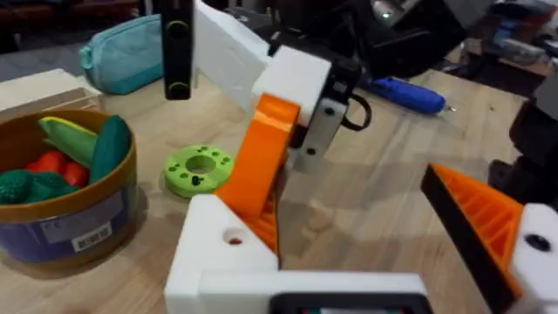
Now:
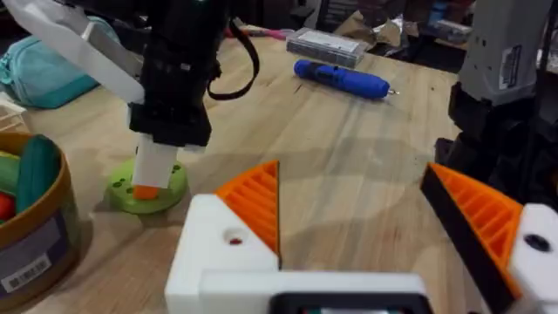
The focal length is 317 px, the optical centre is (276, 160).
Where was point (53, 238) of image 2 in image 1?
[117, 209]
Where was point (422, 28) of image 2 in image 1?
[485, 46]
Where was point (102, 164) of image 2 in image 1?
[160, 149]
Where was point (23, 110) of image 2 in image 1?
[100, 93]
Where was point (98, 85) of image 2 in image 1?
[161, 78]
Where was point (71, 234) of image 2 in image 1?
[131, 208]
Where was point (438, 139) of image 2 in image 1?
[494, 161]
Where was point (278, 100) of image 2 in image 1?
hidden
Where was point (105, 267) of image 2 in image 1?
[156, 242]
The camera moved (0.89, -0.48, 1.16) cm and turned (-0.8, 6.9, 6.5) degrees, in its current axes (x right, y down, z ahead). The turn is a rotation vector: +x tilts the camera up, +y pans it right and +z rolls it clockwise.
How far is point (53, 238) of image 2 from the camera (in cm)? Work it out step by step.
Match in image 1: (117, 209)
Lens distortion: small
With the camera's turn undone = (117, 209) rotated by (0.8, -6.9, -6.5) degrees = (73, 229)
Disparity in x = 73 − 53 = 20 px
Pixels from centre = 73 − 276 = -203 px
Depth = (focal length × move right − pixels from centre × move ahead) ÷ disparity = (317 × 0.89 − (-203) × 1.16) ÷ 20 = (282.13 − (-235.48)) ÷ 20 = 517.61 ÷ 20 = 25.9 cm
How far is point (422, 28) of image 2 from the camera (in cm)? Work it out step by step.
Match in image 1: (485, 46)
Lens distortion: small
With the camera's turn undone = (485, 46) rotated by (0.8, -6.9, -6.5) degrees = (422, 29)
Disparity in y = 29 − 28 = 1 px, too small to triangulate
Depth ≈ 162.6 cm
